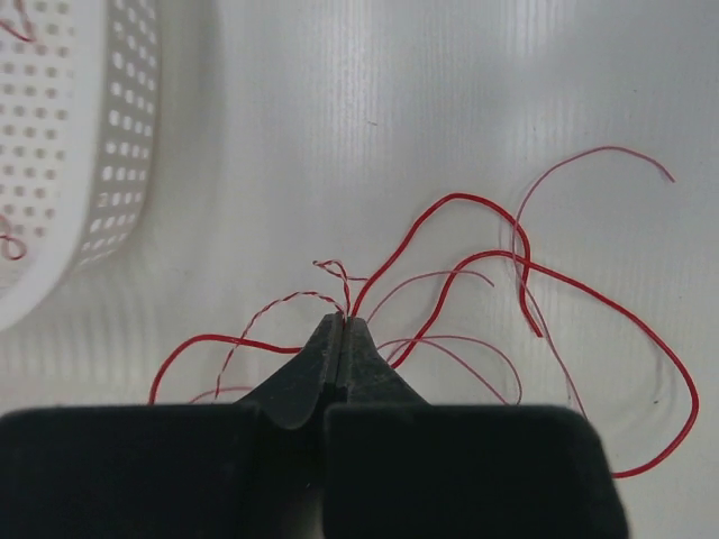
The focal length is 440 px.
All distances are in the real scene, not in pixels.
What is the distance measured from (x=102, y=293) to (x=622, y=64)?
301 millimetres

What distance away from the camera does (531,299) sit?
0.232 meters

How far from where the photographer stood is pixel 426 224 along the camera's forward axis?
231 mm

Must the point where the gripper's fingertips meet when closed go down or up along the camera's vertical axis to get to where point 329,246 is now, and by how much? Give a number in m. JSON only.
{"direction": "up", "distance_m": 0.032}

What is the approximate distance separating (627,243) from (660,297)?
1.32 inches

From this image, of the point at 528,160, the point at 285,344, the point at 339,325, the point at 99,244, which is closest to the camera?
the point at 339,325

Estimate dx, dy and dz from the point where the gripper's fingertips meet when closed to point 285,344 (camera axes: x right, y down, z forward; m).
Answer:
(-0.037, 0.022, 0.095)

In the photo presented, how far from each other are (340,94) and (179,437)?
0.722 ft

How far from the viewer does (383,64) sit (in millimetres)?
223

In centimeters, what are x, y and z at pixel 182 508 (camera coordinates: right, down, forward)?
(-1.2, 1.6, 3.0)

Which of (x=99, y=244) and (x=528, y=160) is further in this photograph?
(x=528, y=160)

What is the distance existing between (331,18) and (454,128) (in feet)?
0.274

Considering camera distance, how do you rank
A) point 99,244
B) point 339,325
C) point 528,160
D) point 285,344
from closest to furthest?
point 339,325 < point 99,244 < point 528,160 < point 285,344

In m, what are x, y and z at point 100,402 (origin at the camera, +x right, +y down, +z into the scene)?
(-0.154, 0.074, 0.256)

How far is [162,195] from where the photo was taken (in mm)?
239

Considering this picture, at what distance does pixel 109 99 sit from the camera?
16.1 cm

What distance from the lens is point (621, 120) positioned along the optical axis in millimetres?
218

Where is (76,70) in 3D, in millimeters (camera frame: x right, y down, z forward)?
(-98, -71, 149)

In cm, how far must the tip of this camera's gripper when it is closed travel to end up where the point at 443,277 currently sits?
9.8

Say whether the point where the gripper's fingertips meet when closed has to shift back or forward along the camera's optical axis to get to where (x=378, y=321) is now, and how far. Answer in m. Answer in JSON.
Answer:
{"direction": "forward", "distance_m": 0.090}

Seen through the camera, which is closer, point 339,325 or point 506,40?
point 339,325

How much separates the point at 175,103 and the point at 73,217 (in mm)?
104

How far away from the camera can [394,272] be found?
235mm

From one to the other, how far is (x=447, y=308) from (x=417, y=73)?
122 mm

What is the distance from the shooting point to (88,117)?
0.151 meters

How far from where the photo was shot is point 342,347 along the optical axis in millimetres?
111

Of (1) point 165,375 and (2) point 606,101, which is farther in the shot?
(1) point 165,375
